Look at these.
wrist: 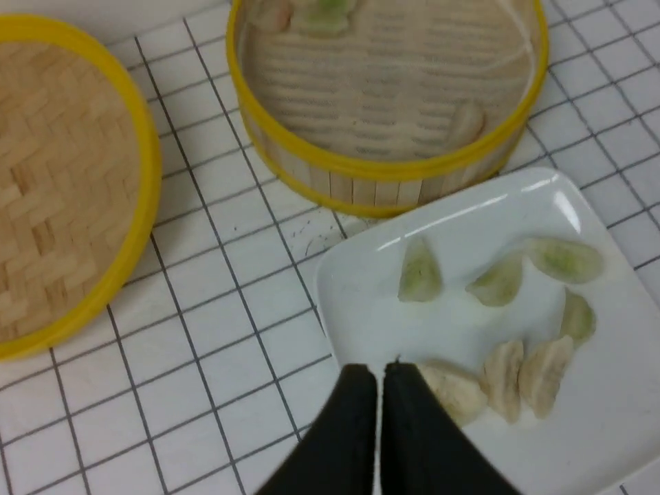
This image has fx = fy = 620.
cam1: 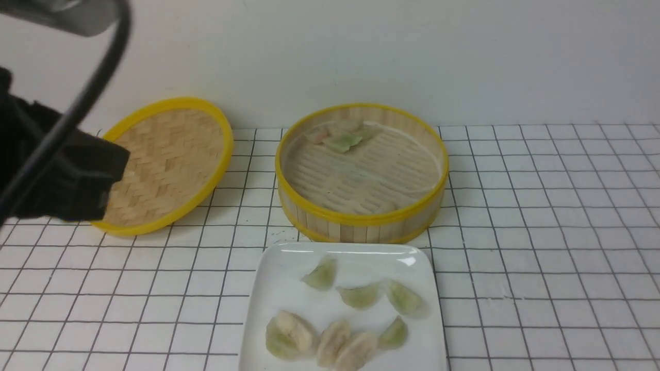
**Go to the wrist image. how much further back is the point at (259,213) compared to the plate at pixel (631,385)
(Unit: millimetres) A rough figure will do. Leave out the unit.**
76

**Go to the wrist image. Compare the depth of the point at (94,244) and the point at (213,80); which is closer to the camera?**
point at (94,244)

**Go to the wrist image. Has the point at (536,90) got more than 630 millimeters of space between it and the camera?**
no

